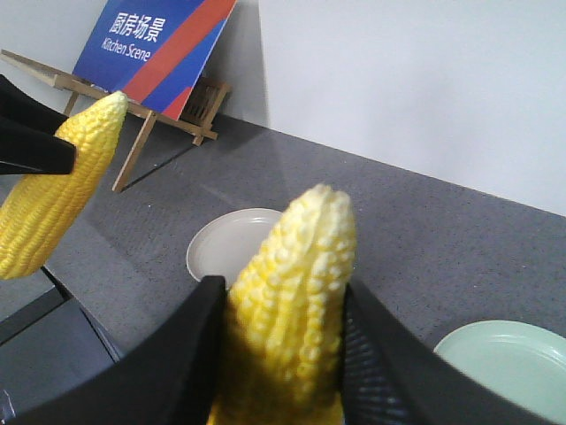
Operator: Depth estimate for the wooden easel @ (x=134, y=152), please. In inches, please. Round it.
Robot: 38 inches.
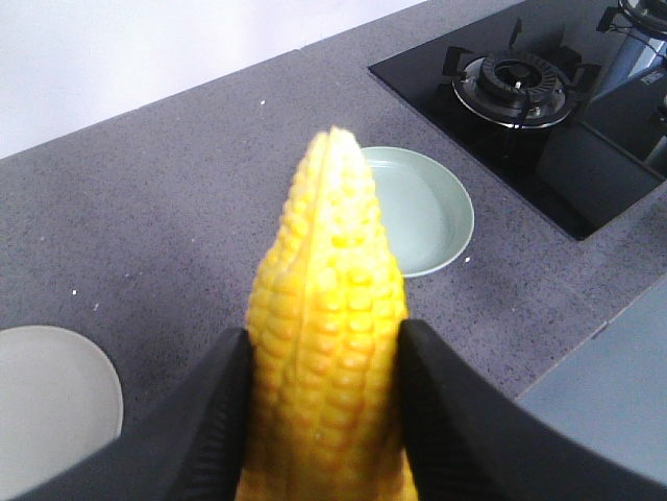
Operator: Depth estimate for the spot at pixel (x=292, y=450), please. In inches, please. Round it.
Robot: 4 inches.
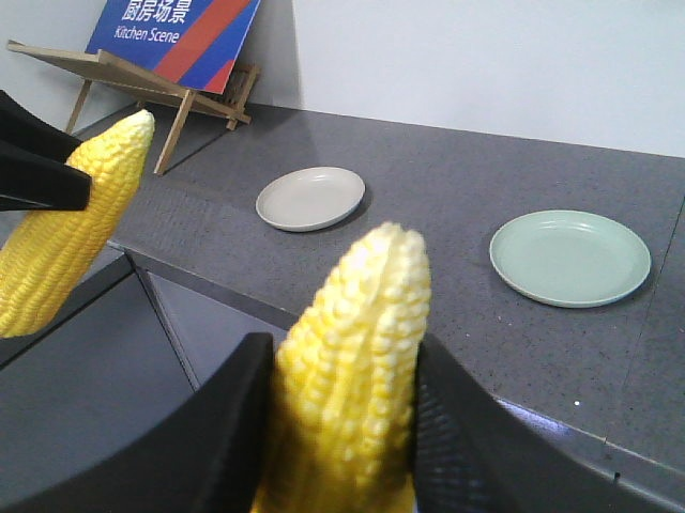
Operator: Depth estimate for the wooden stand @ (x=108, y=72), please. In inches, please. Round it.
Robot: 44 inches.
